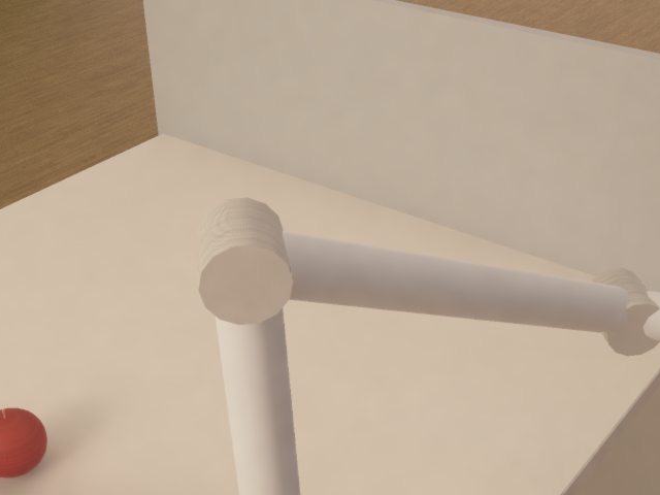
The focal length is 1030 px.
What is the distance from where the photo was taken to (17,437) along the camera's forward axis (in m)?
1.06

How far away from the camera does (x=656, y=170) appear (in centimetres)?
129.4

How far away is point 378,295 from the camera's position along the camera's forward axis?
654mm

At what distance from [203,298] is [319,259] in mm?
77

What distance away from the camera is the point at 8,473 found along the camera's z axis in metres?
1.07

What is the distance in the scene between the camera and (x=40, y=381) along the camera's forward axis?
4.073 ft

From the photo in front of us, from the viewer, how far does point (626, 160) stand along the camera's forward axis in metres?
1.31

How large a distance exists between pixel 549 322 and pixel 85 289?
806mm

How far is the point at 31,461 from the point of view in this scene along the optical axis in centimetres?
107.5

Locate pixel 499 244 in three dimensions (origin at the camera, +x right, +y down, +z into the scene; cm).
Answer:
(24.6, -0.4, 149.6)

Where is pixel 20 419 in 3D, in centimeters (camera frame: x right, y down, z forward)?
(-32.1, 17.8, 107.7)

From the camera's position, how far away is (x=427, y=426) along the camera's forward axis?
115.3cm

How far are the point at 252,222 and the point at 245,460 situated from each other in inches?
6.47

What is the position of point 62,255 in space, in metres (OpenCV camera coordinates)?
(-0.386, 0.011, 1.498)

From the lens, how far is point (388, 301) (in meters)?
0.66

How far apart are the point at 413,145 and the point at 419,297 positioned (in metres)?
0.86

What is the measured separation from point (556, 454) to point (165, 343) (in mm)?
500
